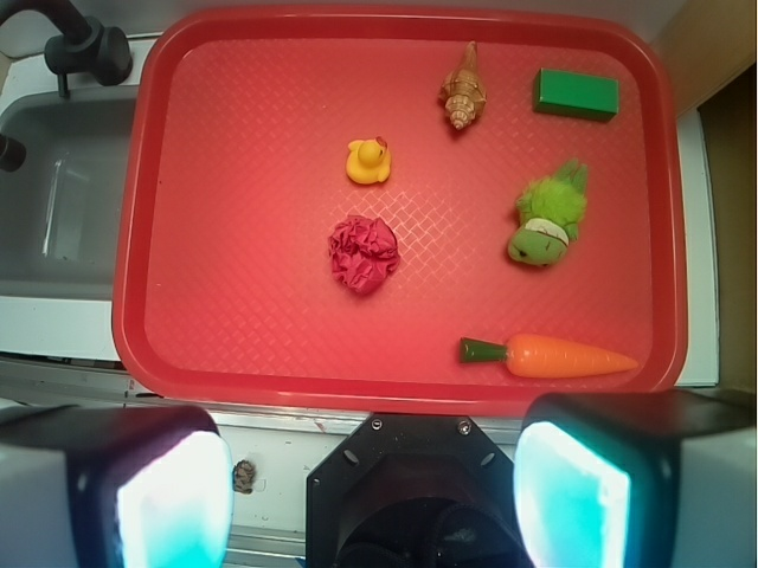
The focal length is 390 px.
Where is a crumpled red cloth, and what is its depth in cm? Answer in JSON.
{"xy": [363, 253], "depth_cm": 25.5}
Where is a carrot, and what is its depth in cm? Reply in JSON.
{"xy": [554, 355], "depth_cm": 25.6}
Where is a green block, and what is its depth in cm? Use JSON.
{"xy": [577, 92], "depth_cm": 27.8}
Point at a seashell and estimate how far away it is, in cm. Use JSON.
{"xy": [462, 92], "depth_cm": 26.9}
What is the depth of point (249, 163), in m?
0.29
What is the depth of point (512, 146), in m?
0.29
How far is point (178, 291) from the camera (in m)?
0.29
